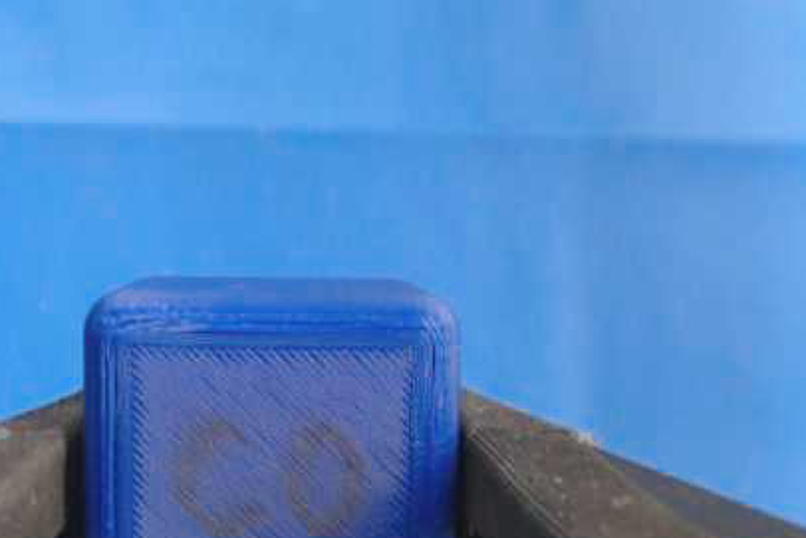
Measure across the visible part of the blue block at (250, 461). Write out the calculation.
Actual span ≈ 4.1 cm
Edge pixels: (87, 460), (456, 463)
Span in pixels = sqrt((456 - 87)^2 + (463 - 460)^2) = 369 px
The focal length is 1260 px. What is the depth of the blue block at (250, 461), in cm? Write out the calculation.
Depth = focal length * actual span / span in pixels = 1260 * 4.1 / 369 = 14.0 cm
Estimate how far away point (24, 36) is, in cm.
35.3
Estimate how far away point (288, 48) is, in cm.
35.6
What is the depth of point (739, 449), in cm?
36.0
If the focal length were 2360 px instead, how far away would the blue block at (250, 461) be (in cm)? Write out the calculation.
Depth = focal length * actual span / span in pixels = 2360 * 4.1 / 369 = 26.2 cm
